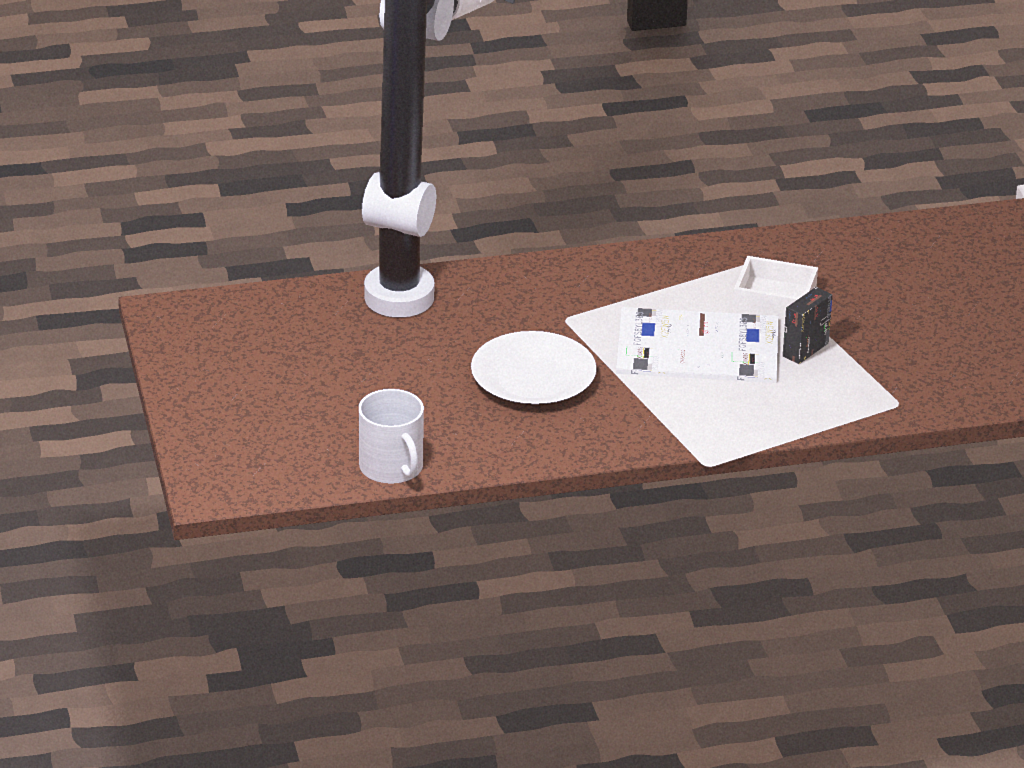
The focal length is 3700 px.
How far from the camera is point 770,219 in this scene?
7.111m

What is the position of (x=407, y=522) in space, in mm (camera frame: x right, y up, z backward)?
(-178, -236, -6320)

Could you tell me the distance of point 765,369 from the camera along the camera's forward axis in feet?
17.655

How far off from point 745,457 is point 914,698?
0.899m

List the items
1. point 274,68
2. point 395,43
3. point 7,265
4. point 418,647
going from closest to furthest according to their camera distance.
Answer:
point 395,43 < point 418,647 < point 7,265 < point 274,68

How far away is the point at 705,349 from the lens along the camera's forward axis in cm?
542.0

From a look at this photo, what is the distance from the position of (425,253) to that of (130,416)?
74.0 cm

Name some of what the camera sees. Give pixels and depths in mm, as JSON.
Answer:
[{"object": "plate", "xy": [533, 367], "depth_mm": 5385}, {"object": "tray", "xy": [772, 285], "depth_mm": 5570}]

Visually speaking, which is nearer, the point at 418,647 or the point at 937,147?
the point at 418,647

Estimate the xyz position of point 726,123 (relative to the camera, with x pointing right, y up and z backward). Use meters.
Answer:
(0.428, 0.520, -7.394)

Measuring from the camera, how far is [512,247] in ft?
23.019

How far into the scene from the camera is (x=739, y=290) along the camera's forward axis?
18.056 feet

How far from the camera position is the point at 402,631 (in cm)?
608.2

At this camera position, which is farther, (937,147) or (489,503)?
(937,147)

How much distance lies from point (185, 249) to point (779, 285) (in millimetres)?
1752

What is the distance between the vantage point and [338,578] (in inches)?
243.79

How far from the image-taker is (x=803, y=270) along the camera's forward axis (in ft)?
18.233

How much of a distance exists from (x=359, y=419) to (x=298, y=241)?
1.919 m
